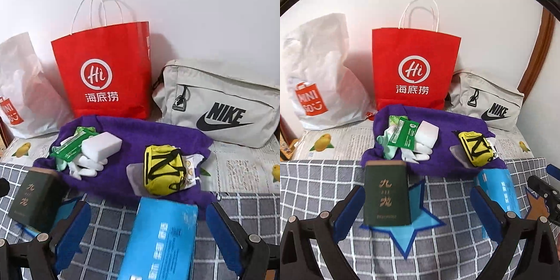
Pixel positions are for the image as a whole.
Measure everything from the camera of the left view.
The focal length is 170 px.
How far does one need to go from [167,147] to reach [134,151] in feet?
0.296

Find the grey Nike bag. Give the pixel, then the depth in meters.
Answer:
(221, 102), 0.343 meters

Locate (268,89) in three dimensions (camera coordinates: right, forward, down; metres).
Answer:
(0.321, 0.316, -0.141)

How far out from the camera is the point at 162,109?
443mm

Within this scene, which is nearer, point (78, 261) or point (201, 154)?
point (78, 261)

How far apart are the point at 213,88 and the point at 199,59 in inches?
6.15

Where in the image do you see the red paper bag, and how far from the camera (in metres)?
(105, 70), 0.368 metres

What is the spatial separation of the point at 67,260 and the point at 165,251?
5.88 inches

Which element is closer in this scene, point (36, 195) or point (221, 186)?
point (36, 195)

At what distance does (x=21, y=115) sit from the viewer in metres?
0.383

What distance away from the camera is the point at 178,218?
0.668 feet

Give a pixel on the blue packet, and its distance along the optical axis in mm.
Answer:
[158, 250], 173 mm

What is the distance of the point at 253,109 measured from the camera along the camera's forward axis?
0.328m

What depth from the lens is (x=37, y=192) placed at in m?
0.251

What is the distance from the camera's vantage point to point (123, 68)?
0.359 metres

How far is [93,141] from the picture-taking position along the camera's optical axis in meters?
0.335

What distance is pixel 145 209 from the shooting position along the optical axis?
8.78 inches

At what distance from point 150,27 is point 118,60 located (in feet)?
0.554

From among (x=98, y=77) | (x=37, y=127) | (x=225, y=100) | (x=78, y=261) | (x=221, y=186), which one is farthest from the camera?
(x=37, y=127)

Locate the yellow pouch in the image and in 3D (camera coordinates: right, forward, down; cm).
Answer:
[164, 169], at (4.5, 29.8, 5.4)

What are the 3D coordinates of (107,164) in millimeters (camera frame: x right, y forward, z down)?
(-73, 358, 54)
